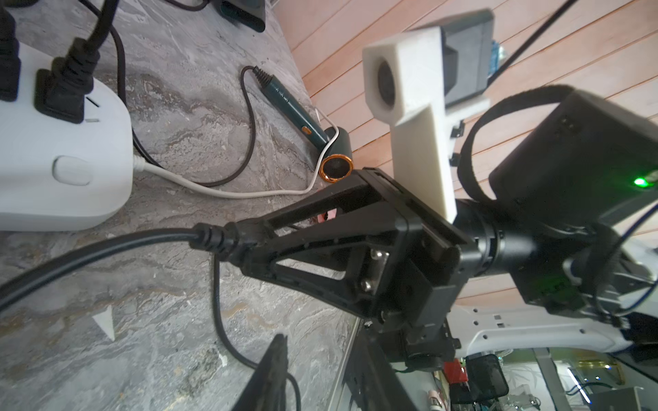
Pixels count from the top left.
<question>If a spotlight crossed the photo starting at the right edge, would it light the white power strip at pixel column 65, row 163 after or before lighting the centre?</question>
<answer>After</answer>
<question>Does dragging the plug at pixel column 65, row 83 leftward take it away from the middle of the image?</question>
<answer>Yes</answer>
